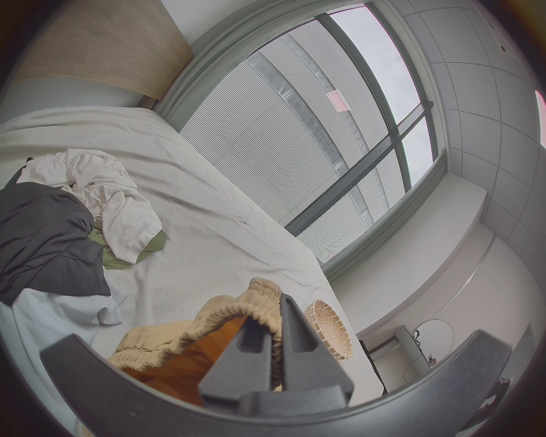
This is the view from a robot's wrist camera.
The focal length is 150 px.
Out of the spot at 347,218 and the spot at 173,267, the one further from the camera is the spot at 347,218.
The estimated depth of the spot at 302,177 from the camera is 1.32 meters.
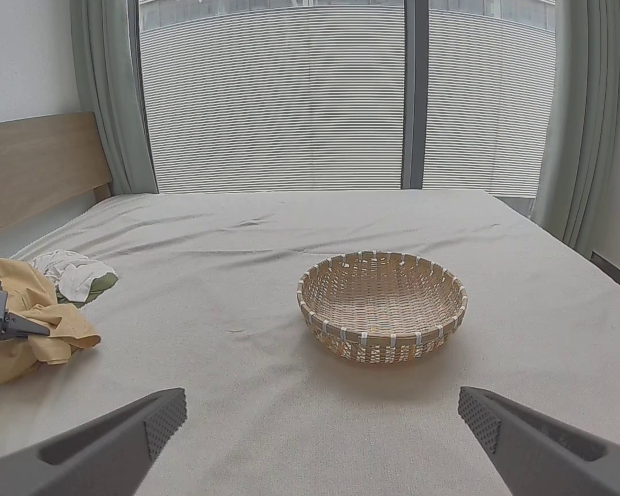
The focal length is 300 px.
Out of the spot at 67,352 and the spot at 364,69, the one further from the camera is the spot at 364,69.
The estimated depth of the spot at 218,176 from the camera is 1.52 meters.
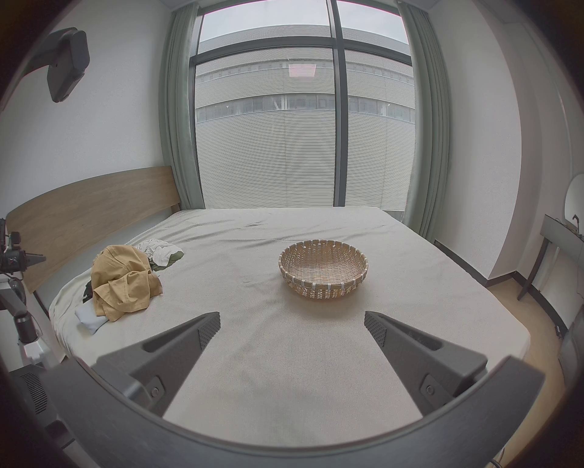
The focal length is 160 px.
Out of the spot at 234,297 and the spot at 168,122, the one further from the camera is the spot at 168,122.
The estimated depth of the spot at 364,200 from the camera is 1.38 meters.
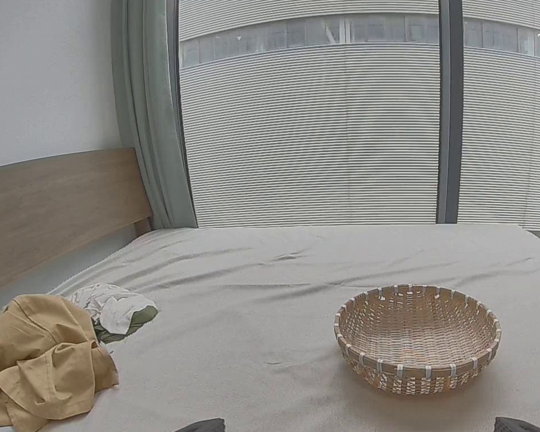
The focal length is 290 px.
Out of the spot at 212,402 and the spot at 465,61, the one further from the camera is the spot at 465,61.
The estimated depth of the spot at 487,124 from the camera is 1.10 meters.
